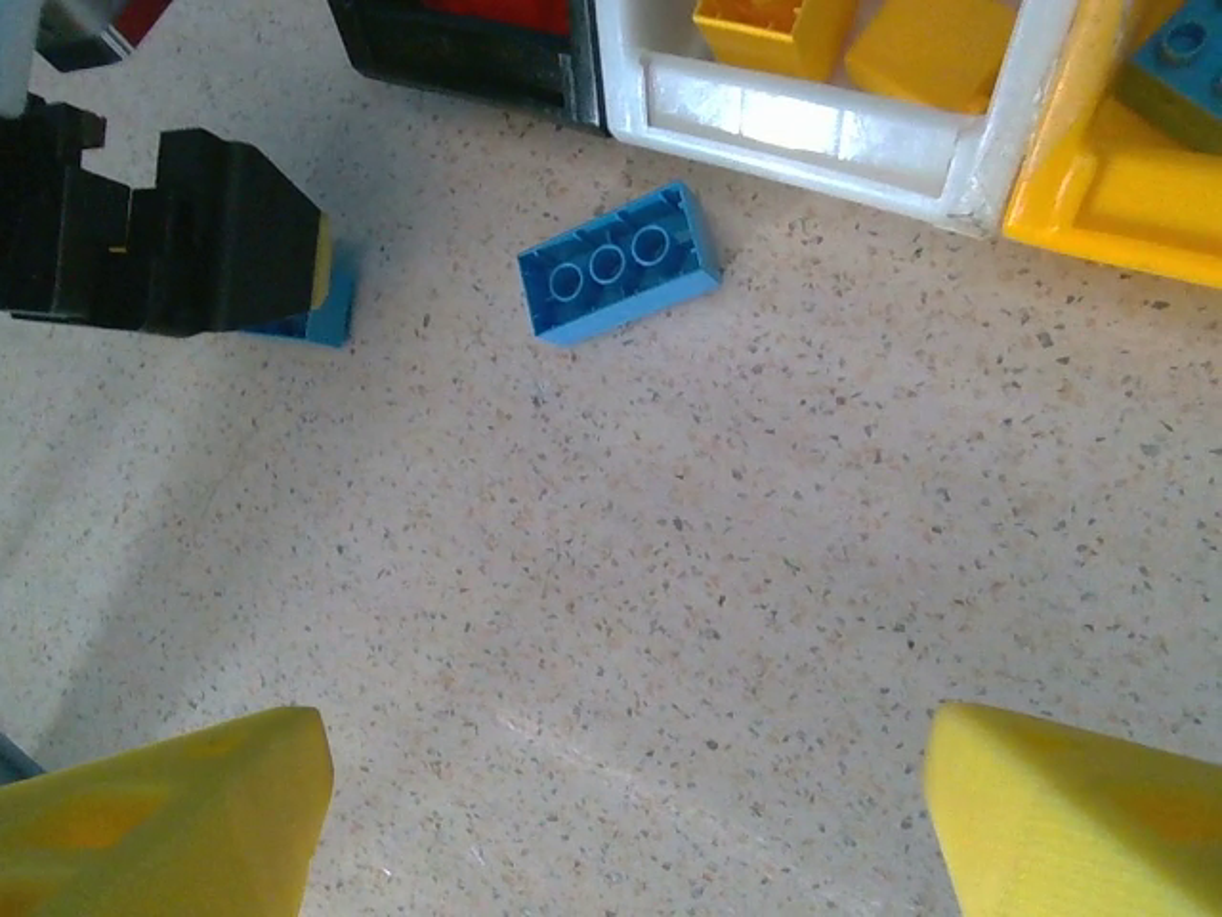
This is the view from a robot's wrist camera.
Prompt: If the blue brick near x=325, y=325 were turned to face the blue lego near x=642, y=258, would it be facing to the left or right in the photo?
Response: right

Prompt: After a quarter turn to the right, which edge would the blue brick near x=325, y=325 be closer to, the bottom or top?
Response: top

